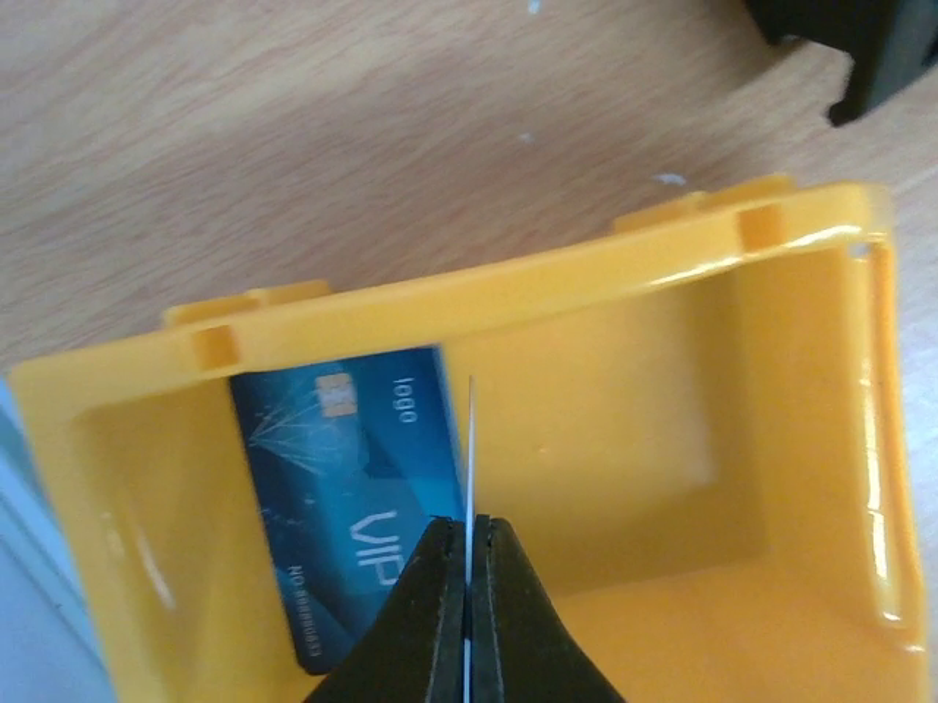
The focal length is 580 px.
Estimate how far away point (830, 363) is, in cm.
13.3
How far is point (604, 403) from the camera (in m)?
0.171
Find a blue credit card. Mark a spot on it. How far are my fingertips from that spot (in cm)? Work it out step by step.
Where the fingertips would meet: at (468, 550), depth ≈ 9.5 cm
Blue credit card: at (349, 443), depth ≈ 14.8 cm
Ahead = object depth - fingertip depth = 14.8 - 9.5 = 5.3 cm
Right of the fingertips ≈ -3.0 cm
Down from the fingertips ≈ -0.9 cm
Total distance = √(ahead² + right² + down²) = √(5.3² + (-3.0)² + (-0.9)²) = 6.2 cm
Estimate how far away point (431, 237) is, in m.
0.165
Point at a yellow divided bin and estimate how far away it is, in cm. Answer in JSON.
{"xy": [692, 462], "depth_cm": 17.5}
